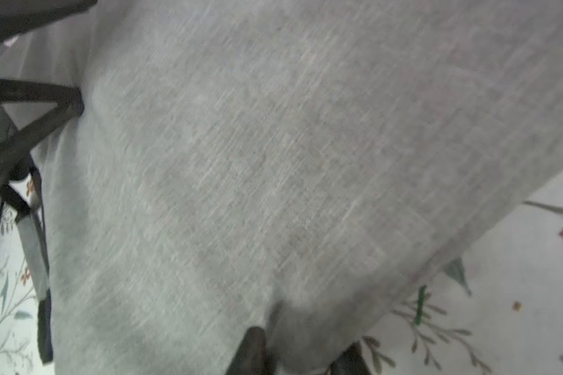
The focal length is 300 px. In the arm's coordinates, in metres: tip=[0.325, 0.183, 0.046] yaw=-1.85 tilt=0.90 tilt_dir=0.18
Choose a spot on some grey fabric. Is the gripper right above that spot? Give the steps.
Grey fabric: pixel (342, 75)
Spot straight below the gripper: (339, 335)
Gap right in the image ≈ 0.021 m
Gap up in the image ≈ 0.081 m
Image right, in the arm's axes = (cos(yaw), sin(yaw)) = (cos(-1.85), sin(-1.85)) = (-0.276, -0.961)
Image up, in the arm's axes = (-sin(yaw), cos(yaw)) = (0.961, -0.276)
Move = gap right × image right + gap up × image up = 0.021 × (-0.276, -0.961) + 0.081 × (0.961, -0.276) = (0.072, -0.043) m
Target = tip + move = (0.325, 0.183) + (0.072, -0.043) = (0.397, 0.140) m
Length of the move = √(0.072² + (-0.043)²) = 0.084 m
Lined up (within 0.02 m)? 0.084 ≥ 0.02, so no
